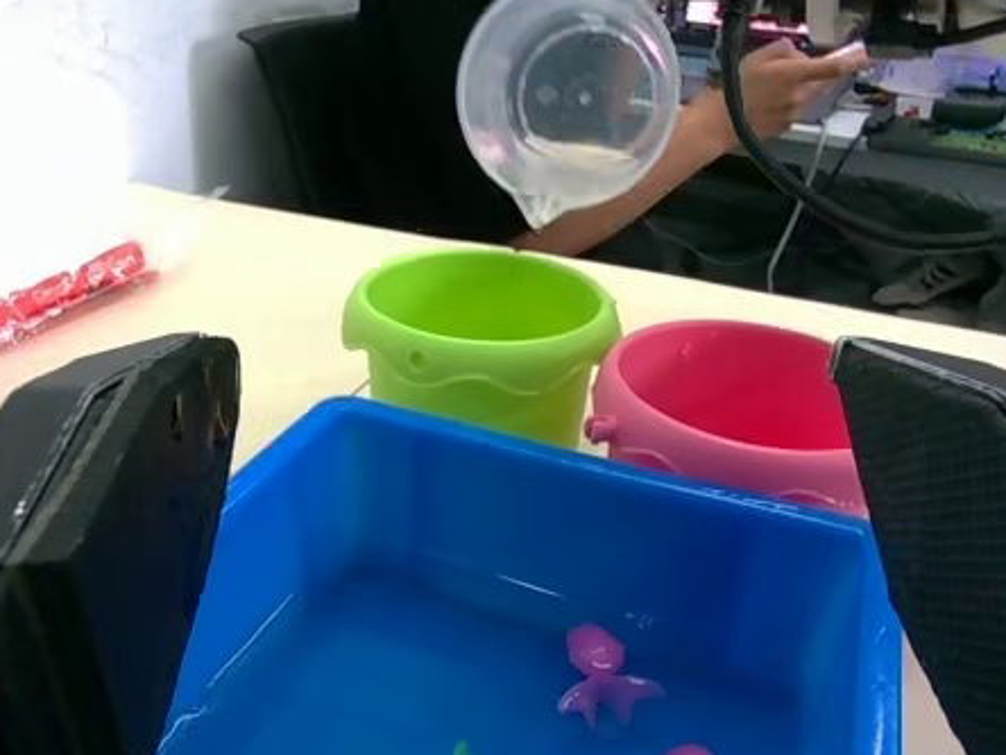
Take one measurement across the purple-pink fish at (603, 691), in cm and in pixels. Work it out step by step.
True size ≈ 2.7 cm
Edges: (569, 656), (628, 718)
Apparent size = √((628 - 569)² + (718 - 656)²) = 86 px
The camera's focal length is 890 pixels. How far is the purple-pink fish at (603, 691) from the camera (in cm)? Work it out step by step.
Depth = focal length · true size / apparent size = 890 · 2.7 / 86 = 27.9 cm
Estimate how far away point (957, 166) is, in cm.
100.4
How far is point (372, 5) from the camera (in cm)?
86.0
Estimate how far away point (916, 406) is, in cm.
8.1
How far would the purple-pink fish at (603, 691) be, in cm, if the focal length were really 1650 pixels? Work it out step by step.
Depth = focal length · true size / apparent size = 1650 · 2.7 / 86 = 51.8 cm
